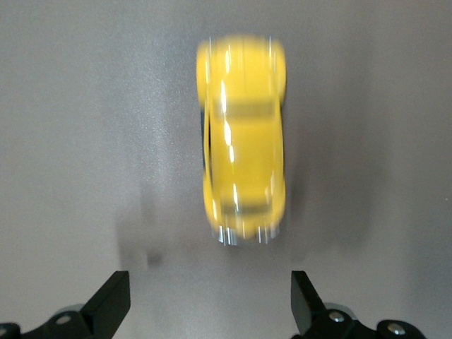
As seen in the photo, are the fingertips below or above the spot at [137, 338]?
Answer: above
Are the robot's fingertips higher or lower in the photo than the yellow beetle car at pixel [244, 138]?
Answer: lower
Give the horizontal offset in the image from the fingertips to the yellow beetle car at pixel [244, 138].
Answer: 2 centimetres right
